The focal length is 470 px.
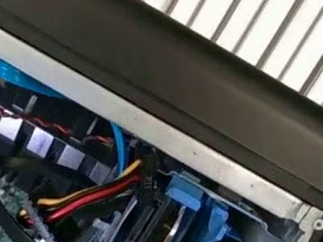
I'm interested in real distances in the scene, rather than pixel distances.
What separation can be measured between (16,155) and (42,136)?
0.077ft

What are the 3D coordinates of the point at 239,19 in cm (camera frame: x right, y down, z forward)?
(5.8, -7.6, 36.1)

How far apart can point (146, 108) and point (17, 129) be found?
0.109 metres

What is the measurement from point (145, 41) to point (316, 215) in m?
0.104

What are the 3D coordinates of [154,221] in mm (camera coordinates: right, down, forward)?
(-4, 48, 221)

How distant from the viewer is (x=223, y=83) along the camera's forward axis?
194 mm

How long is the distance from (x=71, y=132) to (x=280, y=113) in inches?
4.55

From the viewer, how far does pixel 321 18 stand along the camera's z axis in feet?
1.189

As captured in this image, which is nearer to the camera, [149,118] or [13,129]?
[149,118]

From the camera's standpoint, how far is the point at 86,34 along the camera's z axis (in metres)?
0.189

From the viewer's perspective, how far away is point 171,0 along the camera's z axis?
1.183 ft

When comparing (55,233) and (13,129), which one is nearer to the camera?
(55,233)

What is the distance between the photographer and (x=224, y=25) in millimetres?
362

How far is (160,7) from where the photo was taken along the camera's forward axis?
1.179 ft

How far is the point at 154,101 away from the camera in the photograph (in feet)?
0.635

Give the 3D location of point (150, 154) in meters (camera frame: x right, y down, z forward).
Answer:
(-0.005, 0.014, 0.196)

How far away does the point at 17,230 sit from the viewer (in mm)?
185

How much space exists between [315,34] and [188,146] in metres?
0.210

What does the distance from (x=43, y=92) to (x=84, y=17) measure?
4.0 centimetres

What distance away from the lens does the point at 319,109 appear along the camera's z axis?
20.5 cm
